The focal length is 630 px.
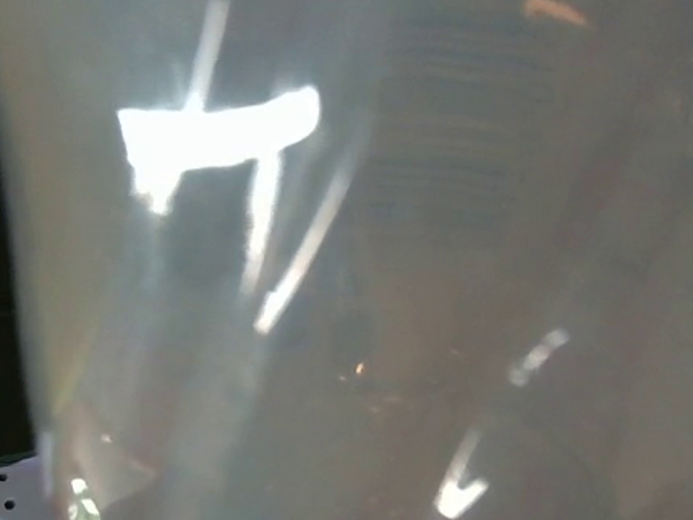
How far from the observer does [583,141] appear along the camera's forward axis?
0.19 m

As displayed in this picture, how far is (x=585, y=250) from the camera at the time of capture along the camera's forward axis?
18.3 cm

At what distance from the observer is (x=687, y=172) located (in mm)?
178

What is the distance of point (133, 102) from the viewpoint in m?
0.23

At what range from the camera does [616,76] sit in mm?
187

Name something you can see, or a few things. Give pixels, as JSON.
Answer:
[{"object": "bottle", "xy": [394, 332]}]

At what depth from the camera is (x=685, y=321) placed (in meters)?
0.17

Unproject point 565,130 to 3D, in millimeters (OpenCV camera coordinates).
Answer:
(66, -39, 191)

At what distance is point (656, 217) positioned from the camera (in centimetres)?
17.8

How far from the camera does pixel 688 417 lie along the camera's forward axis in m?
0.16

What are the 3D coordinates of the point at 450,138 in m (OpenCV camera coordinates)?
(0.034, -0.039, 0.205)
